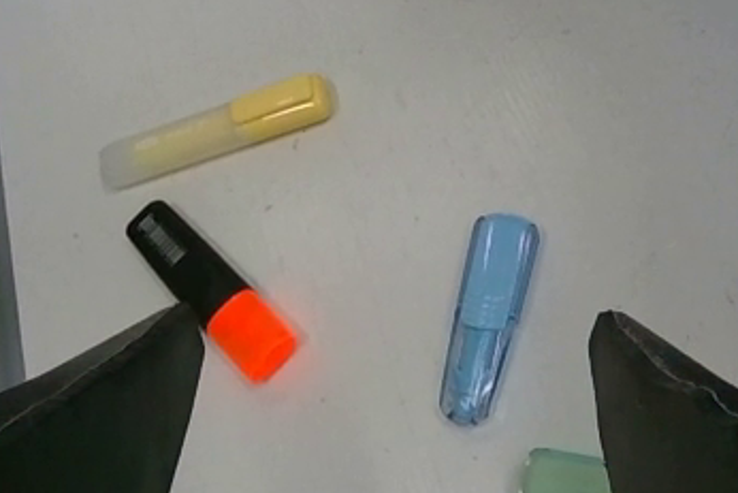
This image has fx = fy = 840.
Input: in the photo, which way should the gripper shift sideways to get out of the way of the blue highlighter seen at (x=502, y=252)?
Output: left
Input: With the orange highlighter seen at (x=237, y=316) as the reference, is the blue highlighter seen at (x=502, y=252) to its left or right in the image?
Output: right
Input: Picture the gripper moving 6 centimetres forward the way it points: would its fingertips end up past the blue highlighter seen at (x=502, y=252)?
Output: nope
